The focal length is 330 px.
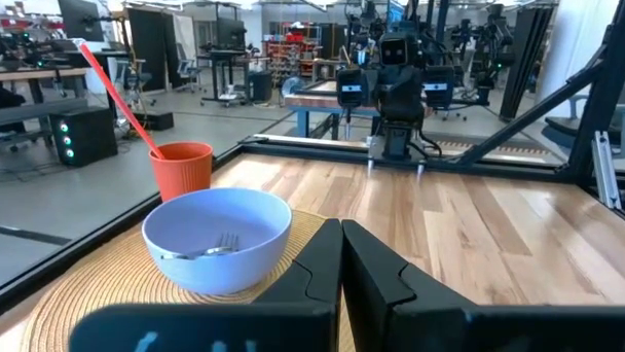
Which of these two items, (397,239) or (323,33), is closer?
(397,239)

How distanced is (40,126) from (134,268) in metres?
4.068

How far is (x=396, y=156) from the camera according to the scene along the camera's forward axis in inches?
30.34

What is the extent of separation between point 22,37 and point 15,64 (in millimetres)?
286

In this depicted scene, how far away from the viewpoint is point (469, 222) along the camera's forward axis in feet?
1.763

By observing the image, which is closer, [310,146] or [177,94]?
[310,146]

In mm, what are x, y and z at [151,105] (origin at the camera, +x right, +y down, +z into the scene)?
(-2343, -1025, 4859)

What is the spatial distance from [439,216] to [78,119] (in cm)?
370.6

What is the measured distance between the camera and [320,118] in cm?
225.8

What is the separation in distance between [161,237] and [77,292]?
0.105 metres

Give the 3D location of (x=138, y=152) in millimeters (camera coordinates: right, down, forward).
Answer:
(-1973, -261, 3773)

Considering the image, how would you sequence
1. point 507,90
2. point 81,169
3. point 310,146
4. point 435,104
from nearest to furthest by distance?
point 435,104 → point 310,146 → point 81,169 → point 507,90

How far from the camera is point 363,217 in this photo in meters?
0.540

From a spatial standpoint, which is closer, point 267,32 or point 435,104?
point 435,104

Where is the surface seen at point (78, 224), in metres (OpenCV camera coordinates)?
(-1.607, 0.336, 2.276)

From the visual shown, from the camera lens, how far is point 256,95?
5.207m

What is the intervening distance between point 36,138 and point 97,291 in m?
4.116

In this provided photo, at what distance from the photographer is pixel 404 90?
56.9 cm

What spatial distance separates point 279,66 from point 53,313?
5124 millimetres

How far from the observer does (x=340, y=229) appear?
98mm

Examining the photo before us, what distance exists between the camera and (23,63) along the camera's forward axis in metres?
3.202

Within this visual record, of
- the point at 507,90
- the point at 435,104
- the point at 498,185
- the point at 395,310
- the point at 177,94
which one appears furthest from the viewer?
the point at 177,94

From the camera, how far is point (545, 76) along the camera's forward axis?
14.445ft
